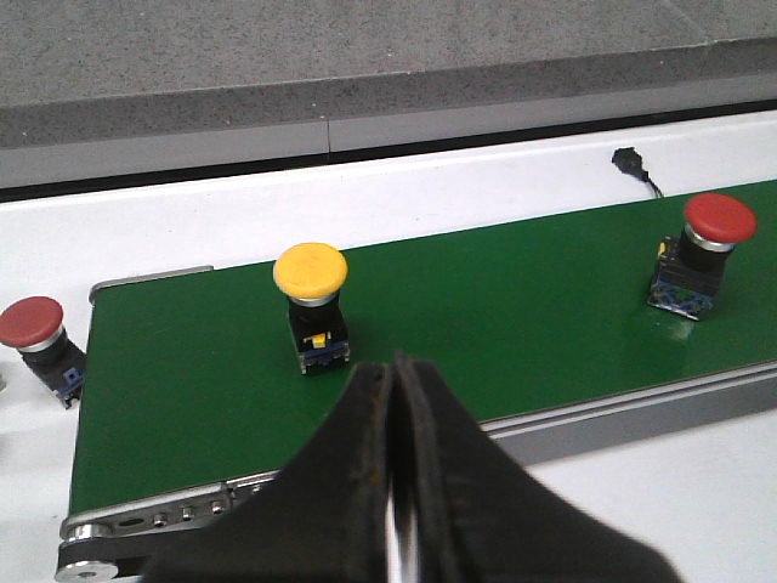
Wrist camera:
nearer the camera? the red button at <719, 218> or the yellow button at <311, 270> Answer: The yellow button
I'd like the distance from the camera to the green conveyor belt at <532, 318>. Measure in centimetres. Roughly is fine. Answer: 38 centimetres
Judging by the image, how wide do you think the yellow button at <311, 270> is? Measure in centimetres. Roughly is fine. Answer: 4 centimetres
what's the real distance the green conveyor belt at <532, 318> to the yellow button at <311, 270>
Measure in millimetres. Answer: 154 millimetres
